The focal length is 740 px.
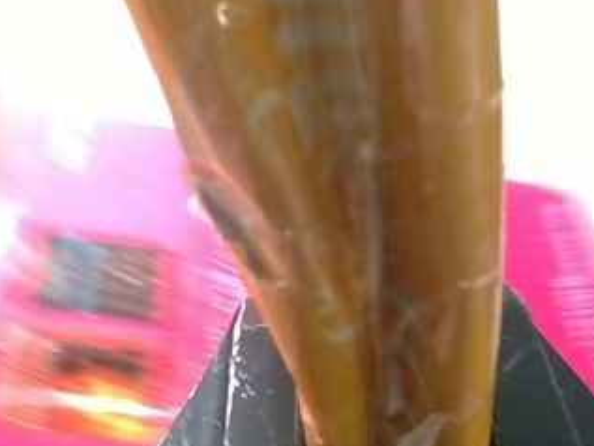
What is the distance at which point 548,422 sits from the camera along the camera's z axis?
0.208 feet

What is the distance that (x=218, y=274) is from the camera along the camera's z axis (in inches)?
9.17

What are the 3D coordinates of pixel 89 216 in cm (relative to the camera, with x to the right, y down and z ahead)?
(-6.8, -0.2, 24.1)

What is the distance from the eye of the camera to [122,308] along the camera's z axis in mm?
216

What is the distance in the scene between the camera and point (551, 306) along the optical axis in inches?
10.16

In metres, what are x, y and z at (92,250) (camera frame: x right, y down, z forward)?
(-0.064, 0.009, 0.230)

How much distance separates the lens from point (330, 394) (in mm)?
58

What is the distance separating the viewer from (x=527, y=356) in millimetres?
71

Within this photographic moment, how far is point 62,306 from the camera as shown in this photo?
0.696 ft

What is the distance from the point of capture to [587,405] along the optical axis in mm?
66

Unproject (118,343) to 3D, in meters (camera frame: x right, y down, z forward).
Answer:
(-0.050, 0.034, 0.206)

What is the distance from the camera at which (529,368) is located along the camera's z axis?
69 mm
